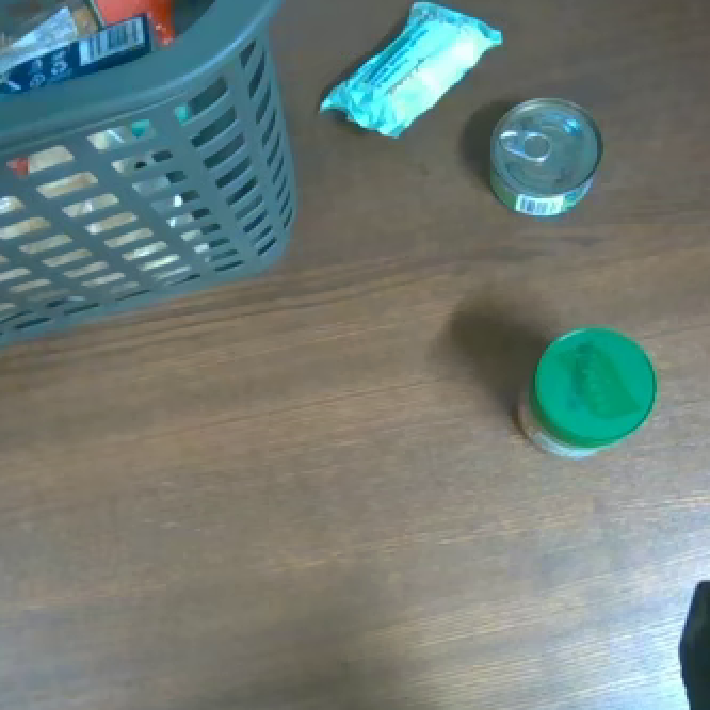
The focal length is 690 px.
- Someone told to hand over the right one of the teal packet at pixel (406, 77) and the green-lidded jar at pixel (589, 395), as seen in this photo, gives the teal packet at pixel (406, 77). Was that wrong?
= yes
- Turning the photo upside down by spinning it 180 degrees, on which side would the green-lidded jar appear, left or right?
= left
